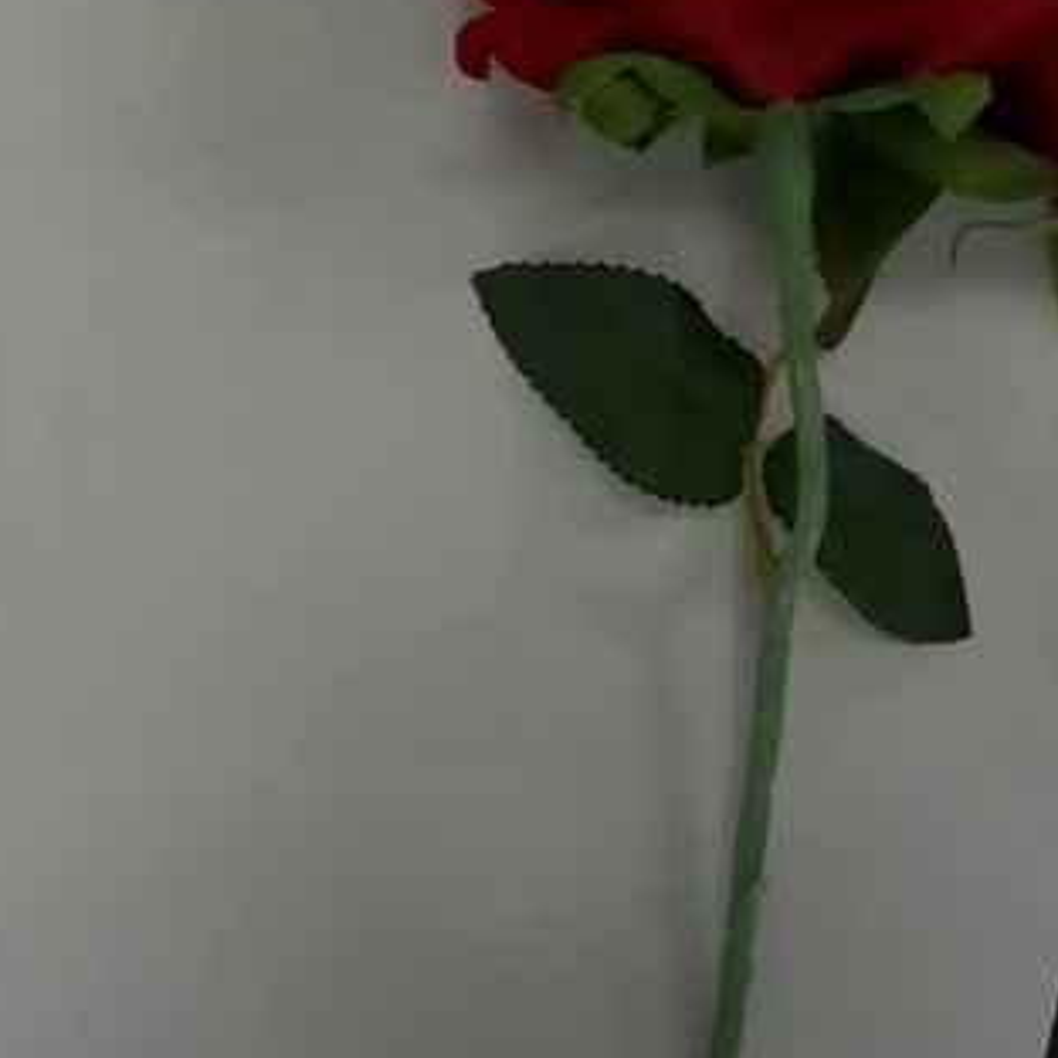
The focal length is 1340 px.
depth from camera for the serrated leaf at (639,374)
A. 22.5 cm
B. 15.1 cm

A

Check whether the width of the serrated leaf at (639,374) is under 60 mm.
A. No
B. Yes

B

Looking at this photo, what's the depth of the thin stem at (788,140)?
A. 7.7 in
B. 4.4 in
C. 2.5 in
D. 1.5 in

A

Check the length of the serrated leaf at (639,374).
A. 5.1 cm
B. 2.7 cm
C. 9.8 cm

A

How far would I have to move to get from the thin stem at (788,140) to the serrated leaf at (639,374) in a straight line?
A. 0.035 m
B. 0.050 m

B

